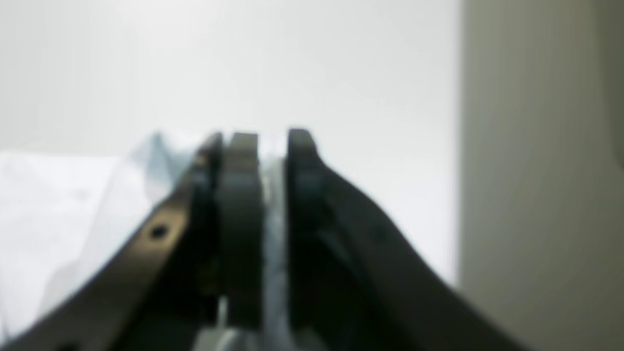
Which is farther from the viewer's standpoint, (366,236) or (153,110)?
(153,110)

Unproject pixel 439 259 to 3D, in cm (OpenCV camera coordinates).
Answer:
(7.5, 5.0, 28.6)

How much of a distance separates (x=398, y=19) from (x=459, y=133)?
10.6 centimetres

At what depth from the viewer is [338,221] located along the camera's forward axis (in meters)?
0.086

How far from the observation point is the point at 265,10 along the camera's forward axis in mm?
353

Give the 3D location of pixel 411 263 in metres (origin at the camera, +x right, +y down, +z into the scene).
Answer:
(0.015, 0.014, 0.075)

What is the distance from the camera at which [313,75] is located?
0.333 metres

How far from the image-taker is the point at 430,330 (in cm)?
6.2

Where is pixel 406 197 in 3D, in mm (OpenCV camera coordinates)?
(58, 14, 302)

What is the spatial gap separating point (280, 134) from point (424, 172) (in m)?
0.097

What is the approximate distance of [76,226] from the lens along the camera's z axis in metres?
0.250

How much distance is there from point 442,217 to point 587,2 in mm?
261

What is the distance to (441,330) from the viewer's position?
0.062m

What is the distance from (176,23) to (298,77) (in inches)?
3.79

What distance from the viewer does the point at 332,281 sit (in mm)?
86

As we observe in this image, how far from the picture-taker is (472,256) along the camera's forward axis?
0.292 metres

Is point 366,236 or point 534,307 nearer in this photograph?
point 366,236

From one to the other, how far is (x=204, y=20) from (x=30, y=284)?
21.2cm

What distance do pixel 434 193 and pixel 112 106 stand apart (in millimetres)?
213

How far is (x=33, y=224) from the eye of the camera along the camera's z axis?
245 millimetres

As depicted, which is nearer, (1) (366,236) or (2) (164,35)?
(1) (366,236)
